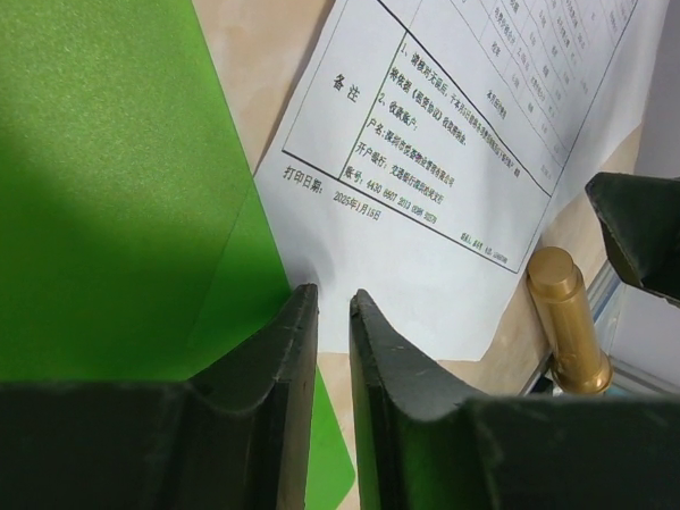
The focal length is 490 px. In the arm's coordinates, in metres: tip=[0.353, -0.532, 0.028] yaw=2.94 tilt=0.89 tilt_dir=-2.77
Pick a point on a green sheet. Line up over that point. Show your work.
Green sheet: pixel (57, 251)
Going straight down, the gripper lands at: (314, 294)
Error right in the image ≈ -0.068 m
Error up in the image ≈ 0.039 m
Image right, in the arm's axes = (cos(yaw), sin(yaw)) = (cos(2.94), sin(2.94)) = (-0.980, 0.200)
Image up, in the arm's axes = (-sin(yaw), cos(yaw)) = (-0.200, -0.980)
Move = error right · image right + error up · image up = -0.068 · (-0.980, 0.200) + 0.039 · (-0.200, -0.980) = (0.059, -0.052) m
Target = tip + move = (0.353, -0.532) + (0.059, -0.052) = (0.412, -0.584) m
Length of the move = √(0.059² + (-0.052)²) = 0.079 m
Lined up to begin with (within 0.02 m)? 0.079 ≥ 0.02, so no
